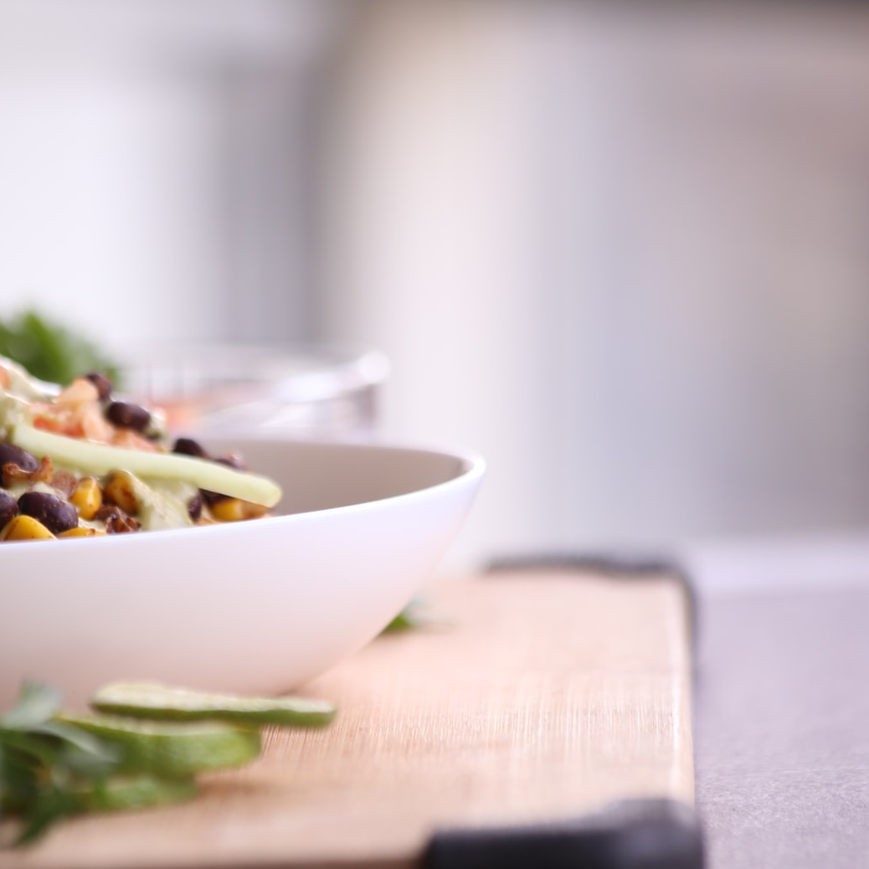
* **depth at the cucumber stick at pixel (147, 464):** 0.54 meters
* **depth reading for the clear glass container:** 0.74 meters
